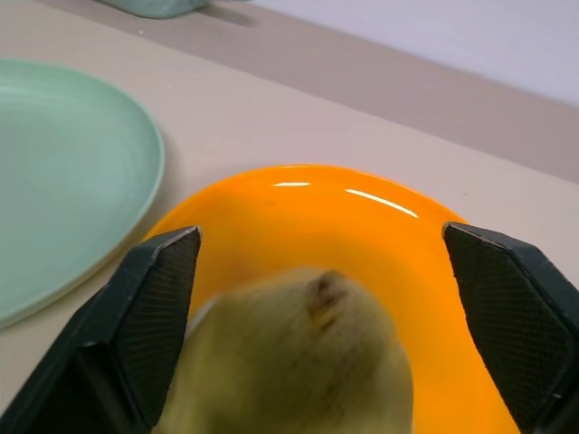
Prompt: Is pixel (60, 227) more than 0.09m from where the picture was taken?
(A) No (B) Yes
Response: (B) Yes

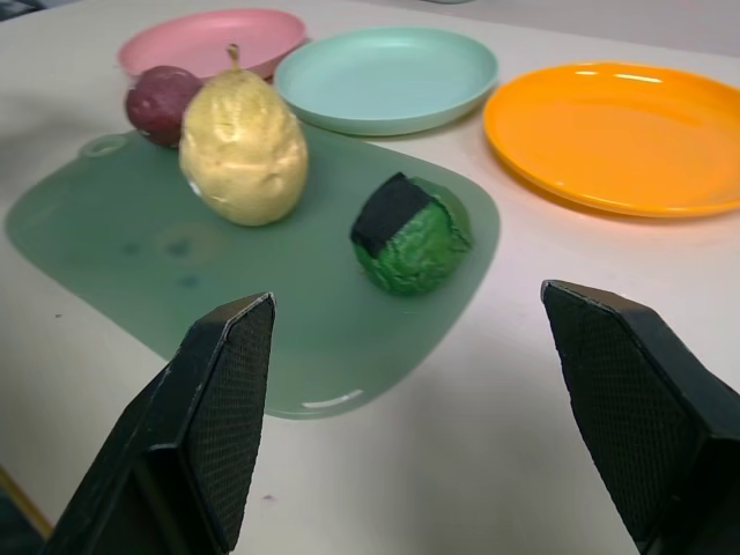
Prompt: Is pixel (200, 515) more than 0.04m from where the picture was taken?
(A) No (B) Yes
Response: (B) Yes

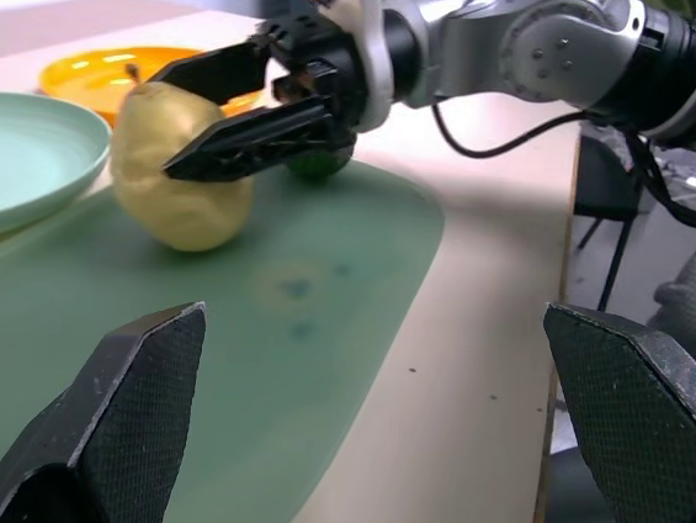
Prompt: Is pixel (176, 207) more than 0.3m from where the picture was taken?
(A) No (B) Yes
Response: (A) No

